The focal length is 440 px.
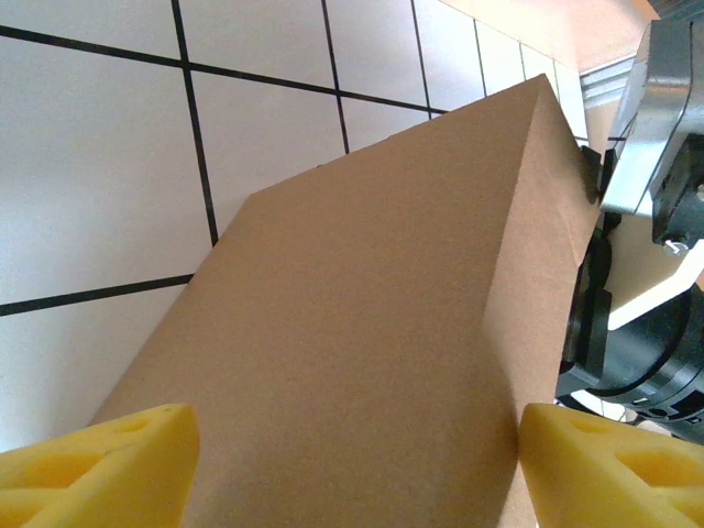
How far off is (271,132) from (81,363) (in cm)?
14.4

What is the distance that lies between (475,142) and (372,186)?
0.125 feet

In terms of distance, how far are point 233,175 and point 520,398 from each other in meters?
0.17

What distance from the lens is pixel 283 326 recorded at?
4.96 inches

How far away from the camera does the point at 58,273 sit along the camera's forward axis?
16.4 cm

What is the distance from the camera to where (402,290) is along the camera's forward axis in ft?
0.35

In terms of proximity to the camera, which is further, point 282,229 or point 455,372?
point 282,229

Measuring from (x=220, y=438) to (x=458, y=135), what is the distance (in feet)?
0.37

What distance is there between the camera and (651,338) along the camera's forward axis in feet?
0.51

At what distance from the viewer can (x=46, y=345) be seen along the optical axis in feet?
0.52

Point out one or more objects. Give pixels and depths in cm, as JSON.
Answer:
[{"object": "paper box", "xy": [363, 330], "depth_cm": 10.3}]

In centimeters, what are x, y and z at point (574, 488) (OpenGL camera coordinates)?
(3.8, -3.7, -7.2)

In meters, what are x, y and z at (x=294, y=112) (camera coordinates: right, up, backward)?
(-0.032, 0.088, -0.249)

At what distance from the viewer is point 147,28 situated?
0.19 m

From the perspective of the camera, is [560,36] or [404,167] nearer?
[404,167]

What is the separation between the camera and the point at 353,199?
15.5cm

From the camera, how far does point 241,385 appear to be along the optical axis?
4.64 inches

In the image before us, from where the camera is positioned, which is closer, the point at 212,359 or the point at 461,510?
the point at 461,510
